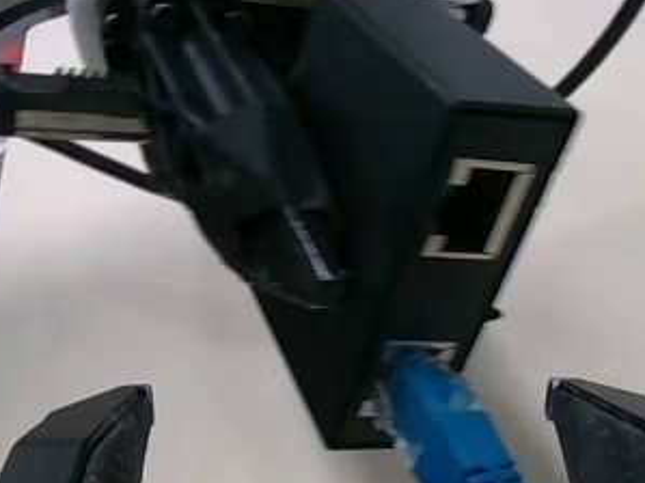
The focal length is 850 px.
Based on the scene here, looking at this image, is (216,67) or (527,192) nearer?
(527,192)

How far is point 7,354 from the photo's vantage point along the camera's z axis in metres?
0.329

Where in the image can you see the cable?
[479,481]

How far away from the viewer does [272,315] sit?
0.146 meters

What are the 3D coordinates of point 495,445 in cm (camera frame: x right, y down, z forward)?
(2.3, 2.7, 11.1)

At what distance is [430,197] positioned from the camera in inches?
4.32

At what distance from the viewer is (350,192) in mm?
123

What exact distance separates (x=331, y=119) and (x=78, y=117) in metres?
0.068

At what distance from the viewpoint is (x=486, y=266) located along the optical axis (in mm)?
118

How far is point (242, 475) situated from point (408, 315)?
0.153 m

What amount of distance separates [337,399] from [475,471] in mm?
29

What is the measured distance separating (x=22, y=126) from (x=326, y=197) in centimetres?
7.7

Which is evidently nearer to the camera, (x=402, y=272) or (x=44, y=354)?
(x=402, y=272)

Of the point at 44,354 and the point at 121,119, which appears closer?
the point at 121,119

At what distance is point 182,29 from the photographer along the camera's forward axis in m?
0.155

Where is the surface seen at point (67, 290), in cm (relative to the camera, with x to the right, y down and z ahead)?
(-10.7, 2.1, 35.3)

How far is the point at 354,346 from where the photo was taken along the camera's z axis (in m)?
0.125

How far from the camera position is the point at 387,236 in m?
0.116
